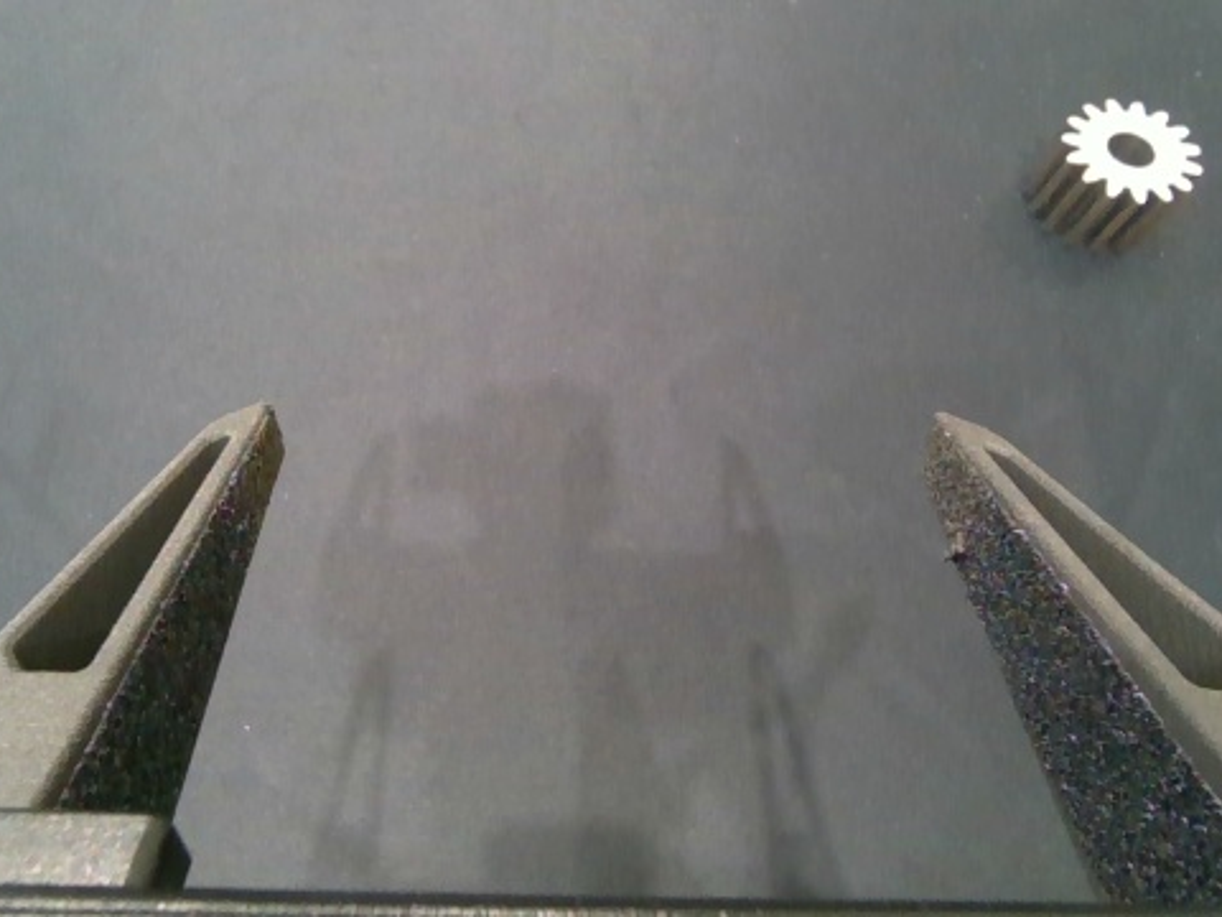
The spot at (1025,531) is 0.140 metres above the table.
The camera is 0.233 metres above the table.
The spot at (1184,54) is 0.000 metres above the table.
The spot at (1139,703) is 0.152 metres above the table.
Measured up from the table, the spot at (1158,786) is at 0.152 metres.
